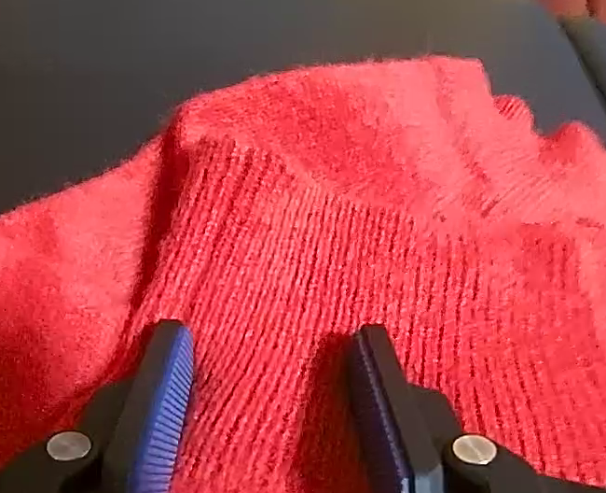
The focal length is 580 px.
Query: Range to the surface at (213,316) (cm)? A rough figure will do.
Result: Maybe 12 centimeters.
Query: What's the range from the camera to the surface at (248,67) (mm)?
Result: Approximately 222 millimeters.
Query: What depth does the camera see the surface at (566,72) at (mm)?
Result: About 288 millimeters.
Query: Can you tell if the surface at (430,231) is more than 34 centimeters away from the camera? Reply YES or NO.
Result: NO
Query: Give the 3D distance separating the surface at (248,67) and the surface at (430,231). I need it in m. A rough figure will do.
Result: It's about 0.11 meters.
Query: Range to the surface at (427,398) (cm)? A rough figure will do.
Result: It's about 10 centimeters away.
